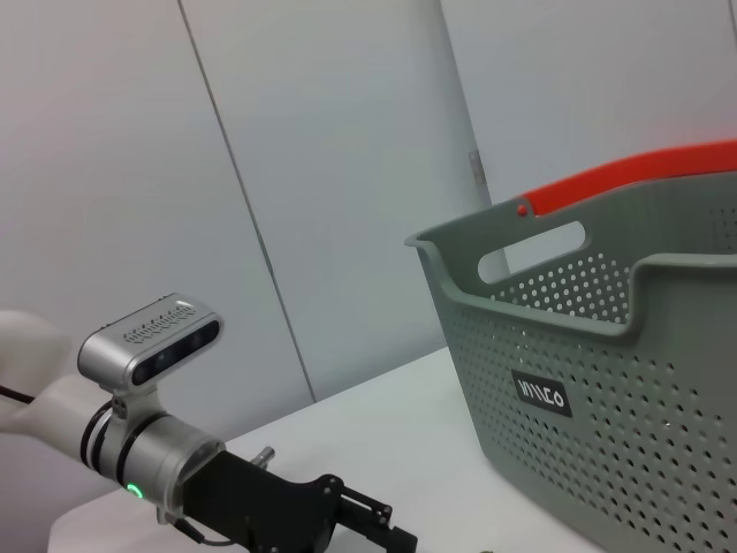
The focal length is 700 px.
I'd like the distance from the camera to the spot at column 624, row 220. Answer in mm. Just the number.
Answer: 632
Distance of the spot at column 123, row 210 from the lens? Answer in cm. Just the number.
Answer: 80.0
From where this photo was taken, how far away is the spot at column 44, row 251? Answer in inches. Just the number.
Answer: 30.6
